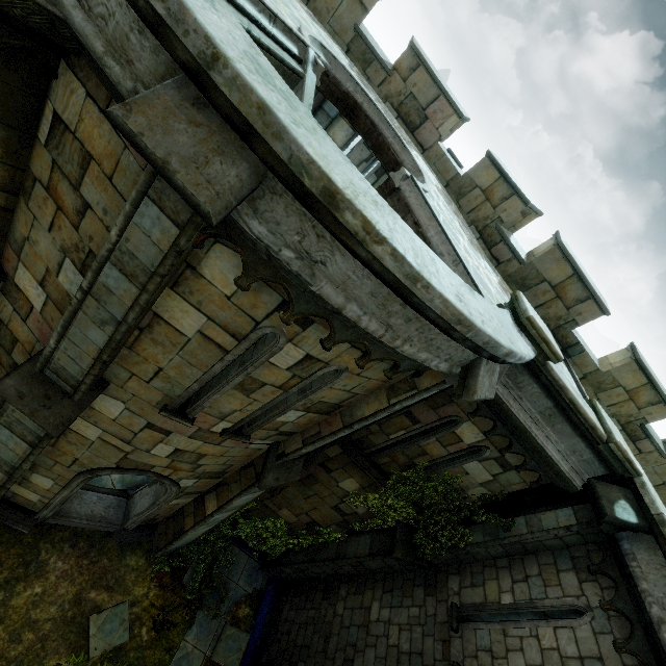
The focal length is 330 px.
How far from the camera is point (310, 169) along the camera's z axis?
7.32 ft

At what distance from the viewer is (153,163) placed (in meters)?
2.20

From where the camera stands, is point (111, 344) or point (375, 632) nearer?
point (111, 344)

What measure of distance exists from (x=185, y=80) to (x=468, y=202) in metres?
8.83

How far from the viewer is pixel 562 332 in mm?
8883

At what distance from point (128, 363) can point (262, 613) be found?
32.0 ft

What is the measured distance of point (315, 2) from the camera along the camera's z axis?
26.5 ft

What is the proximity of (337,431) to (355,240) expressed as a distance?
3.81 metres

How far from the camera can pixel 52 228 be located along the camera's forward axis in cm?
382

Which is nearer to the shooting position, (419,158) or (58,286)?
(58,286)

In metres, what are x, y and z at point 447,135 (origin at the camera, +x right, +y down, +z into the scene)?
(3.45, -5.92, 10.00)

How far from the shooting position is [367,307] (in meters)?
3.13

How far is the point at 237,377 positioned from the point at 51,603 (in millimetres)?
8132

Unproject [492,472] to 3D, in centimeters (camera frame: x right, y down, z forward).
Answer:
(352, 308, 733)

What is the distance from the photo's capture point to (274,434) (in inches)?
236

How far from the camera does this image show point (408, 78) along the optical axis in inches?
369

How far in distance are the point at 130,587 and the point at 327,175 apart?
1097 cm

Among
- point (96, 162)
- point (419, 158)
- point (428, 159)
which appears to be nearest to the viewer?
point (96, 162)

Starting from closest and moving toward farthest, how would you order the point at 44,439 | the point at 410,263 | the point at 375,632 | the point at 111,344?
the point at 410,263, the point at 111,344, the point at 44,439, the point at 375,632

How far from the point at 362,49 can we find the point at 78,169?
29.4 feet

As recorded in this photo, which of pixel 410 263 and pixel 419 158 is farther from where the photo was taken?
pixel 419 158

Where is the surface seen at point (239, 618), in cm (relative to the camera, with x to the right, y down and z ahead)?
(-268, 821, 957)

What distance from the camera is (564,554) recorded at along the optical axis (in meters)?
6.39
